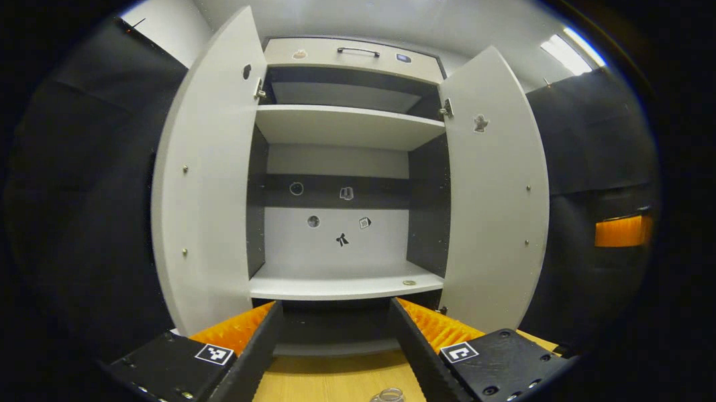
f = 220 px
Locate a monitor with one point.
not in frame
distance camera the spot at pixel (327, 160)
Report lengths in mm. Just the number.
667
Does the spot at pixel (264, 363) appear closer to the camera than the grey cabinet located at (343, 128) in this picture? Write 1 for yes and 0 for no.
1
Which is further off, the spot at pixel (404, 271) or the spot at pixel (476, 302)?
spot at pixel (404, 271)
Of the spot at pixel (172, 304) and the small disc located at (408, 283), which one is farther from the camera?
small disc located at (408, 283)
